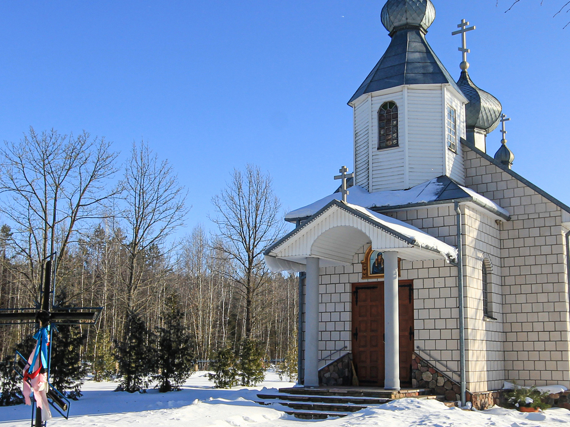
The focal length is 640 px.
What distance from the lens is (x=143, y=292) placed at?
4111cm

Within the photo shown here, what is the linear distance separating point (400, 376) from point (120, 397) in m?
7.62

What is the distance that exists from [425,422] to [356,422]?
3.83 ft

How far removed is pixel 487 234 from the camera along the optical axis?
51.9ft

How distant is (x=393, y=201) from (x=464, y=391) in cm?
464

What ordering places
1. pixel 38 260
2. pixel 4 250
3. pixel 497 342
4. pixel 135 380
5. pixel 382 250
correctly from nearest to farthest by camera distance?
pixel 382 250
pixel 497 342
pixel 135 380
pixel 38 260
pixel 4 250

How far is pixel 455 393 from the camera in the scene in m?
13.8

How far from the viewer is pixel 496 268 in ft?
53.0

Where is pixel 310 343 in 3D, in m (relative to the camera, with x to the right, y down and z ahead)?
(0.56, 2.91, 14.48)

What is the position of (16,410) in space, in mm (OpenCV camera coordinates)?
(-6148, 4507, 14456)

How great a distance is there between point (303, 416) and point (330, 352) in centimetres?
298

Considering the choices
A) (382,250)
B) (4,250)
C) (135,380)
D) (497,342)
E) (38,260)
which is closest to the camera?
(382,250)

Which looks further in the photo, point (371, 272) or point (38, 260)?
point (38, 260)

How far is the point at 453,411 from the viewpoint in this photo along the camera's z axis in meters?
11.8

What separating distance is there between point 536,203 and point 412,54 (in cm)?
494

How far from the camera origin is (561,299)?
15562 millimetres

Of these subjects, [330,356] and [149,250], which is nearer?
[330,356]

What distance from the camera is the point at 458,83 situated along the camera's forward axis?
21.9m

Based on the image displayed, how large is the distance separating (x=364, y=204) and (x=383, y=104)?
9.40 ft

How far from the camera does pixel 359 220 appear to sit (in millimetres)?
13381

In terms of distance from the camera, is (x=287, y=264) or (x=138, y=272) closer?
(x=287, y=264)

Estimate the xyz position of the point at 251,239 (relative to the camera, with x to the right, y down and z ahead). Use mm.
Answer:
(-1647, 1225, 30589)

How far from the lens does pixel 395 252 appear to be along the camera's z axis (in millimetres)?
13525
